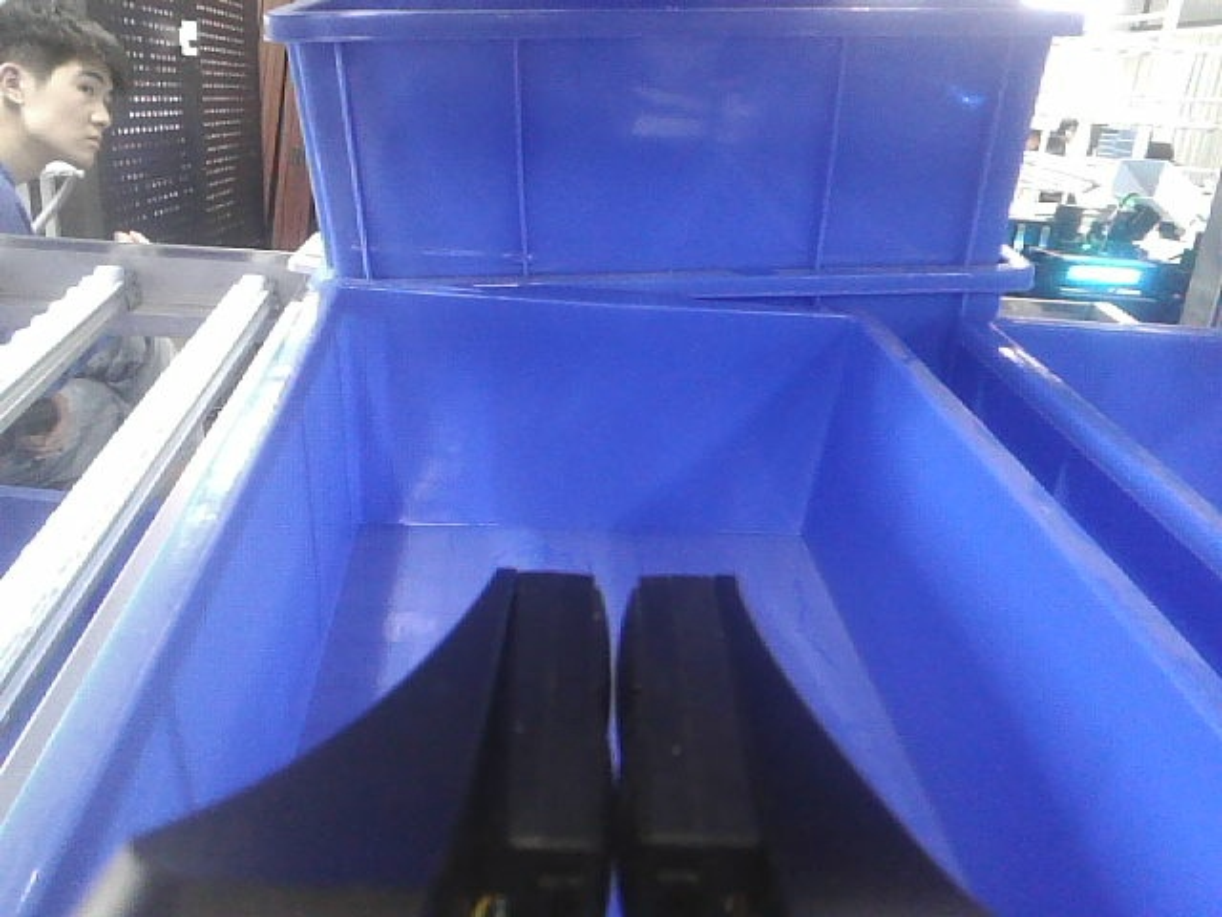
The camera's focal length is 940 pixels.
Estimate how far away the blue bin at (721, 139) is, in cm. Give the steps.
True span ≈ 43.8 cm
Edges: (306, 139), (1024, 139)
Span in pixels = 1024 − 306 = 718 px
Depth = focal length × true span / span in pixels = 940 × 43.8 / 718 = 57.3 cm
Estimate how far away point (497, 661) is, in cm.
9.5
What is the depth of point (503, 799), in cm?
7.9
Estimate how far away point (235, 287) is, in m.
1.017
